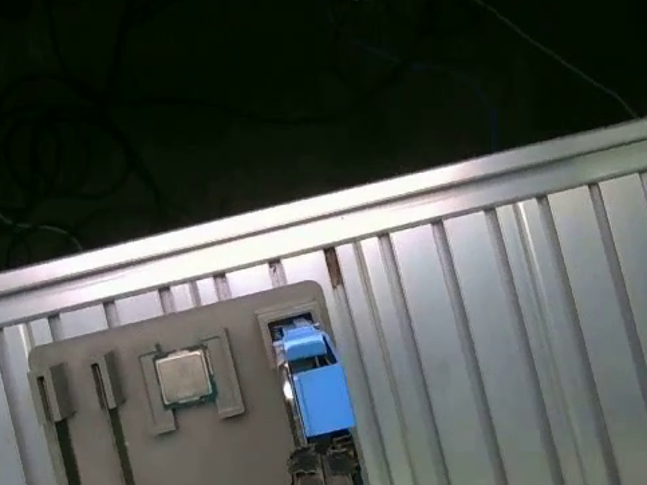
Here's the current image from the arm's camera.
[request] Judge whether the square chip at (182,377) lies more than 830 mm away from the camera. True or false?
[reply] False.
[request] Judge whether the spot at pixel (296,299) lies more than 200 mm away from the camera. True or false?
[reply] True.
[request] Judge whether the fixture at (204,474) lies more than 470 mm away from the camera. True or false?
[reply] False.
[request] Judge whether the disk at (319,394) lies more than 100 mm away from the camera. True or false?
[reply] True.
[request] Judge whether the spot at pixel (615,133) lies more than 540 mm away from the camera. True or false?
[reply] False.
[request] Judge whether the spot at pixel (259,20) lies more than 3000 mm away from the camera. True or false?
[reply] False.
